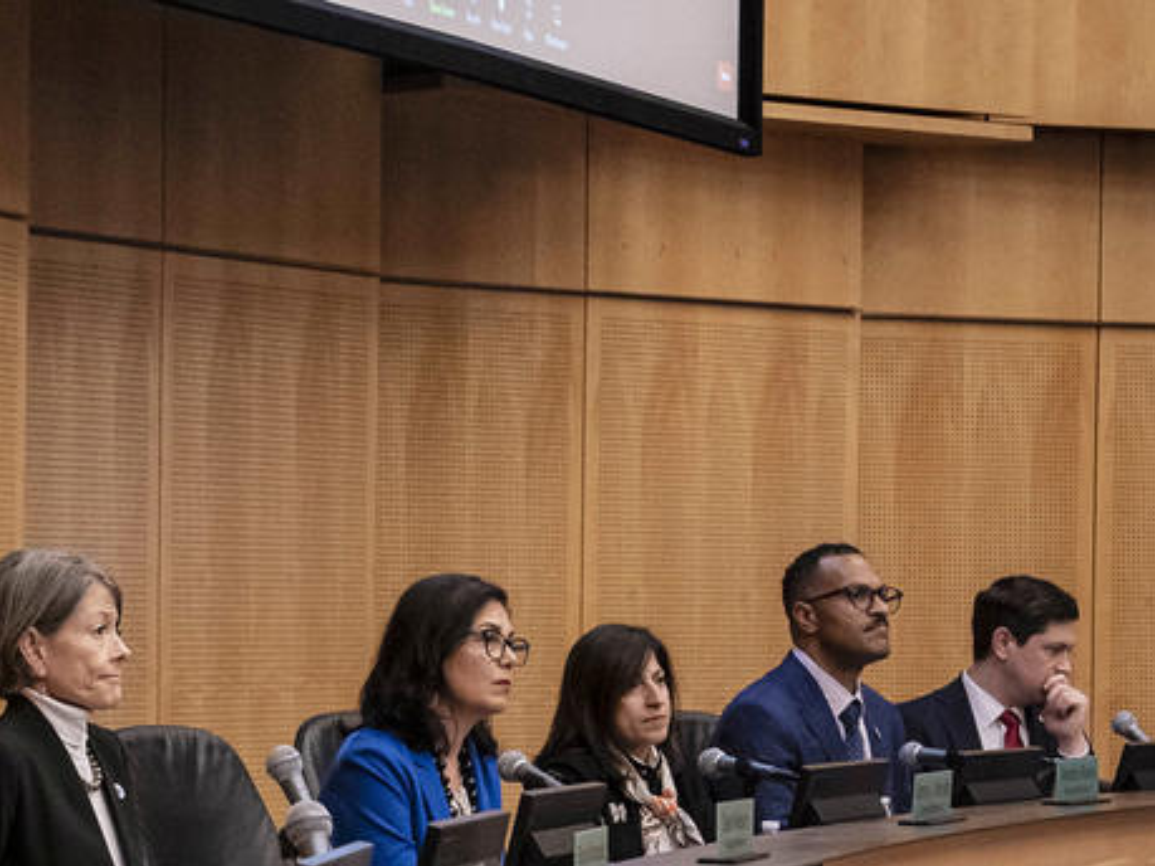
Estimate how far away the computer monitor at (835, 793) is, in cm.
1060.2
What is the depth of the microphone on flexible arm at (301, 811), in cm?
705.5
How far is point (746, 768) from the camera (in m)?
11.695
